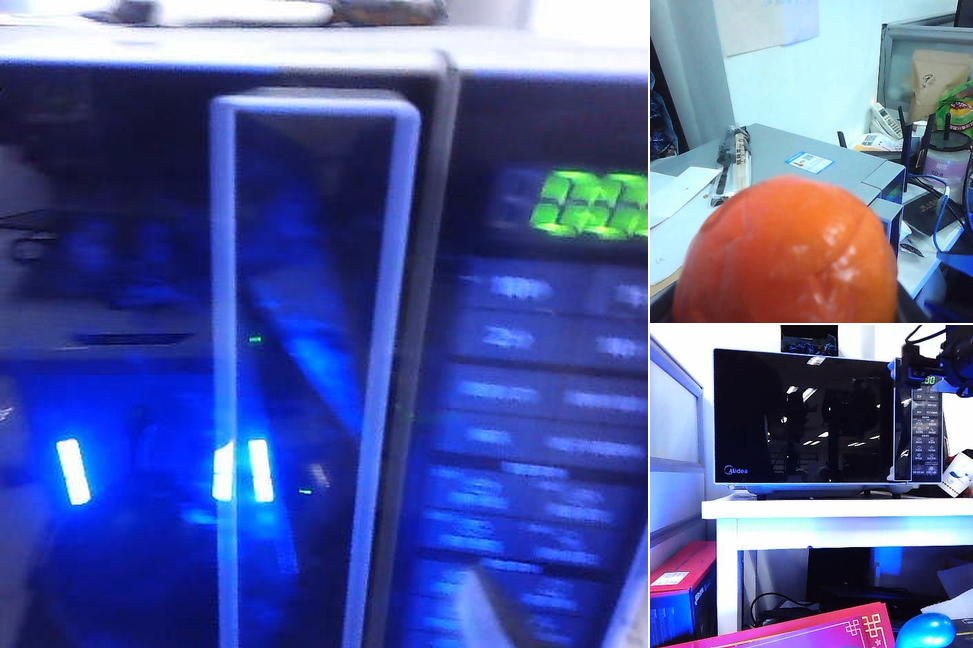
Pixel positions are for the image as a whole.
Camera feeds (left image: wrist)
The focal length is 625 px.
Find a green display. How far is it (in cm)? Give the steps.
Pixel: (610, 207)
Edge pixels: (616, 240), (619, 171)
Size in the image = √((619 - 616)² + (240 - 171)²) = 69 px
True size ≈ 1.6 cm
Depth = focal length × true size / size in the image = 625 × 1.6 / 69 = 14.5 cm
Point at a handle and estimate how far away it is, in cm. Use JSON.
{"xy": [374, 375], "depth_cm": 14.1}
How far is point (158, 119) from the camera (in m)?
0.158
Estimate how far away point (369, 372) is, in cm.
14.0
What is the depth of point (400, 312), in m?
0.168
